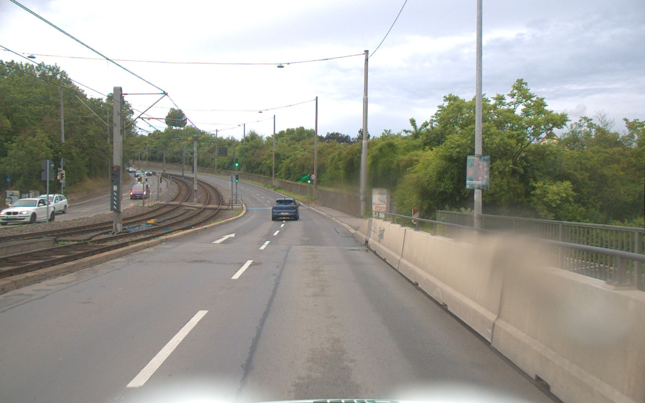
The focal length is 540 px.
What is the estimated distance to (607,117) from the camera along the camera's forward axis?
3027cm

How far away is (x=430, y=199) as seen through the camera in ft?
79.8

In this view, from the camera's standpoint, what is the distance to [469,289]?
7113 millimetres

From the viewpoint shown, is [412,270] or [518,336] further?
[412,270]

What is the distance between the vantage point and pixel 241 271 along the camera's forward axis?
11.4 m

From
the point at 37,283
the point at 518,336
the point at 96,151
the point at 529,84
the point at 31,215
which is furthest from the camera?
the point at 96,151

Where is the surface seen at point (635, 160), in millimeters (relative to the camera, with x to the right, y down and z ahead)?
(15895, -1870, 28031)

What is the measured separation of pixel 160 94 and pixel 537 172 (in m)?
17.2

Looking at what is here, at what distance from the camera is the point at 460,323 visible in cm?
692

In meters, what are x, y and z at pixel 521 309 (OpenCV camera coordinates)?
(1.93, 1.05, 5.39)

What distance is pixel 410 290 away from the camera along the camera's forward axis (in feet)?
30.5

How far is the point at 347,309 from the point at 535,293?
3.04m

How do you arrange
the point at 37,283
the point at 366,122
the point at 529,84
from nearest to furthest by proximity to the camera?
the point at 37,283
the point at 529,84
the point at 366,122

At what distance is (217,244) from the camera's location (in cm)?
1721

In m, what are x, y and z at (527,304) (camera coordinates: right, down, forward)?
(1.95, 0.99, 5.30)

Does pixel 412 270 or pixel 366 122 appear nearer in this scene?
pixel 412 270

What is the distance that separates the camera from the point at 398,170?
1515 inches

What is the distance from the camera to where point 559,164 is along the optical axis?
78.2 ft

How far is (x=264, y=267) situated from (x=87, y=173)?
64.7 m

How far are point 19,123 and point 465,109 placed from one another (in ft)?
207

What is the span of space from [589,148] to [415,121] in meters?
17.1

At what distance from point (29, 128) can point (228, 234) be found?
58962mm

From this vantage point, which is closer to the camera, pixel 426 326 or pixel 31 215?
pixel 426 326
